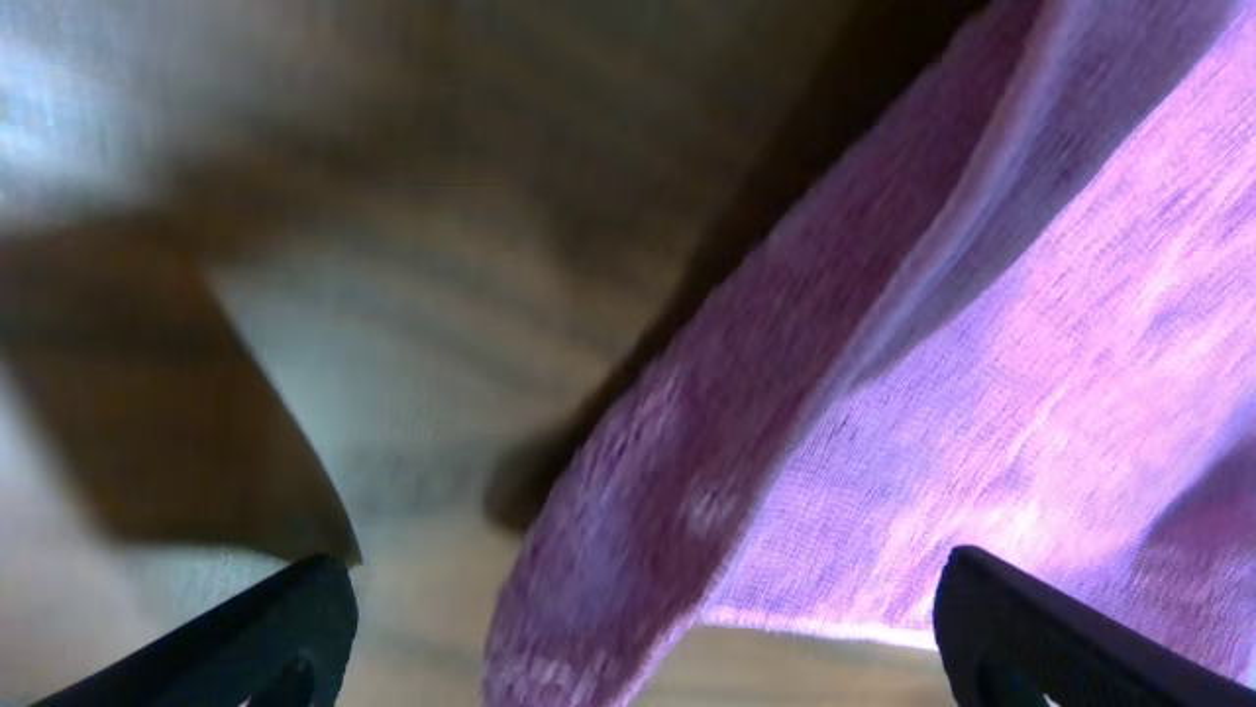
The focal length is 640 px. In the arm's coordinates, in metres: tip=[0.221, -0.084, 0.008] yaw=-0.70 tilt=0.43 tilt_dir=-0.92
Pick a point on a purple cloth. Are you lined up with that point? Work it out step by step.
Purple cloth: at (956, 376)
Spot straight below the gripper: (627, 580)
Gap right in the picture: about 0.085 m
Gap up in the picture: about 0.005 m
Picture right, in the arm's axes = (cos(yaw), sin(yaw)) = (cos(-0.70), sin(-0.70)) = (0.765, -0.644)
Picture up, in the arm's axes = (-sin(yaw), cos(yaw)) = (0.644, 0.765)
Move = gap right * picture right + gap up * picture up = 0.085 * (0.765, -0.644) + 0.005 * (0.644, 0.765) = (0.068, -0.051) m
Target = tip + move = (0.221, -0.084) + (0.068, -0.051) = (0.289, -0.135) m
Distance to move = sqrt(0.068^2 + (-0.051)^2) = 0.085 m
Lined up (within 0.02 m)? 0.085 >= 0.02, so no
